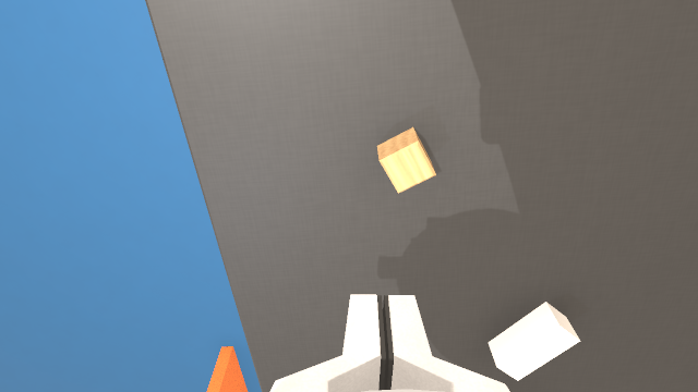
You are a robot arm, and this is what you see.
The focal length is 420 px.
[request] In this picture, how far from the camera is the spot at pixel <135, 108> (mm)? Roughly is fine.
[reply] roughly 970 mm
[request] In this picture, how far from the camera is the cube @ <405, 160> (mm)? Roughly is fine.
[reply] roughly 241 mm
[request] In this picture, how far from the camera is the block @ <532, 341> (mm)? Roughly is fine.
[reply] roughly 315 mm
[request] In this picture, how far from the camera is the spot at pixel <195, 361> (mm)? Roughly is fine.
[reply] roughly 1390 mm
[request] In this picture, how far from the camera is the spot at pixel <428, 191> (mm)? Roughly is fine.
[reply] roughly 279 mm
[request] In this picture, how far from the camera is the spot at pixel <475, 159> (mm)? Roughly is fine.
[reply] roughly 268 mm
